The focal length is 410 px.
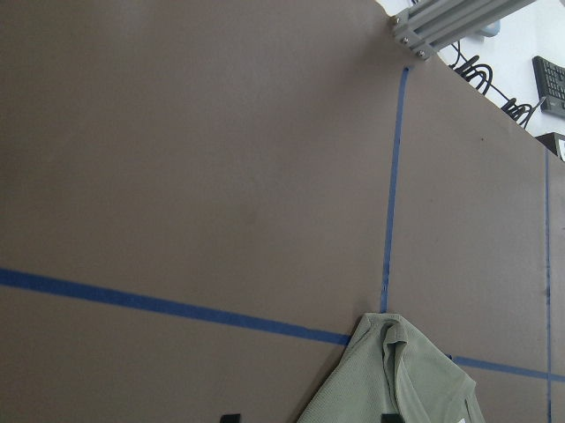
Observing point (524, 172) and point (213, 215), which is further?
point (524, 172)

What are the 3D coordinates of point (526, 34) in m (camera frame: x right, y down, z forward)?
(0.618, -0.455, 1.035)

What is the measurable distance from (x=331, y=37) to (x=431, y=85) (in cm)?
18.1

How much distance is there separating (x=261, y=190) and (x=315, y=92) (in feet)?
0.425

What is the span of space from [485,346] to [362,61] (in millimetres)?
396

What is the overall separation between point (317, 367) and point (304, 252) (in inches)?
4.09

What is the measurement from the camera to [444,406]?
46.3 centimetres

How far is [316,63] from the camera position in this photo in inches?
16.87

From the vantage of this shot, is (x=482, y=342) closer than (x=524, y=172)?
Yes

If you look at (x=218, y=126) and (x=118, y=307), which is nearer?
(x=118, y=307)

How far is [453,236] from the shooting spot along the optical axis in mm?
526

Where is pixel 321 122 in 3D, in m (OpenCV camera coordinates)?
(0.040, -0.093, 0.419)

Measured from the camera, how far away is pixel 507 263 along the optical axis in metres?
0.601

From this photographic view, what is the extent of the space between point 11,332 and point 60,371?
0.124ft

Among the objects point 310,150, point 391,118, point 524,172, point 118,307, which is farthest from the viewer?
point 524,172

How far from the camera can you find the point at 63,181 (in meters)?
0.271

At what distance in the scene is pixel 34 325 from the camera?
250 millimetres

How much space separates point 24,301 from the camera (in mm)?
248

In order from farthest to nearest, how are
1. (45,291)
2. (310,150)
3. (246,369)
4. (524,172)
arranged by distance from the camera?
(524,172)
(310,150)
(246,369)
(45,291)

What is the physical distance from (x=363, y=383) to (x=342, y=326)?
62 mm

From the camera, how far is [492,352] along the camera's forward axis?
542 mm

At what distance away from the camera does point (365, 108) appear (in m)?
0.463

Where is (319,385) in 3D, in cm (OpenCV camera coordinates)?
(3.2, 15.4, 36.9)
